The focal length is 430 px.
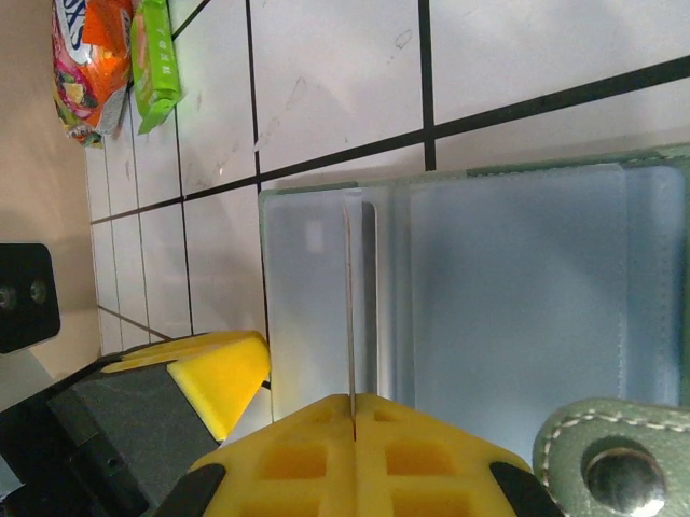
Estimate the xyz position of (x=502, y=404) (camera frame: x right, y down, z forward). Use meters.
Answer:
(0.038, 0.034, 0.102)

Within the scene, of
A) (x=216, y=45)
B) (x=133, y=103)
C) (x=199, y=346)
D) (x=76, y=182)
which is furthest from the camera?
(x=76, y=182)

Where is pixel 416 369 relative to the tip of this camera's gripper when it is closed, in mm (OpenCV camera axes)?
(18, -4, 28)

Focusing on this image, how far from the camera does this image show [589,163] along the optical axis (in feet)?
0.300

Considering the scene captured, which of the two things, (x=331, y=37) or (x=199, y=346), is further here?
(x=199, y=346)

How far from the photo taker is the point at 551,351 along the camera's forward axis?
0.092 m

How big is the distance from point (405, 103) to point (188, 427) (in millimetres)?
133

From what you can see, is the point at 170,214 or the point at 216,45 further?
the point at 170,214

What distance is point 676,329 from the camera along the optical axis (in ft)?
0.246

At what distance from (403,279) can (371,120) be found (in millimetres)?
56

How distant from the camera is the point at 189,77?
9.81 inches

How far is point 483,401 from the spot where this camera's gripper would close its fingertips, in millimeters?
35

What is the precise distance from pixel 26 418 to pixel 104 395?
0.025m

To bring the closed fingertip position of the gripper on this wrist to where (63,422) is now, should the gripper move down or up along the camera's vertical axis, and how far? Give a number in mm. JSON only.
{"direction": "down", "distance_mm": 24}

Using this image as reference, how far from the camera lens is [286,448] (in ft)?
0.232

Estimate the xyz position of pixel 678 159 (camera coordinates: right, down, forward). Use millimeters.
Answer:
(60, -18, 75)

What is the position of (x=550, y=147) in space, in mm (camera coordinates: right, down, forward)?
(47, -27, 98)

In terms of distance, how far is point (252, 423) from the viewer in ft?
0.739

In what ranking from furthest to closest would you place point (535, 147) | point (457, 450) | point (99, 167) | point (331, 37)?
point (99, 167) → point (331, 37) → point (535, 147) → point (457, 450)

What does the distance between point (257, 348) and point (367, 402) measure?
0.101m

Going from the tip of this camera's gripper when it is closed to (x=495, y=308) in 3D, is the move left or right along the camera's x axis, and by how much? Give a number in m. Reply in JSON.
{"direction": "right", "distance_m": 0.034}

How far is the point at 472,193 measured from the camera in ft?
0.338

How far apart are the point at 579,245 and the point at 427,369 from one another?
53 mm

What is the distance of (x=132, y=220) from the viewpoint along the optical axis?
36.6 centimetres

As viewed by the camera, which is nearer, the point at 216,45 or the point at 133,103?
the point at 216,45

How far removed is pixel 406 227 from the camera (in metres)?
0.119

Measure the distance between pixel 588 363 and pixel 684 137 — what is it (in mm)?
47
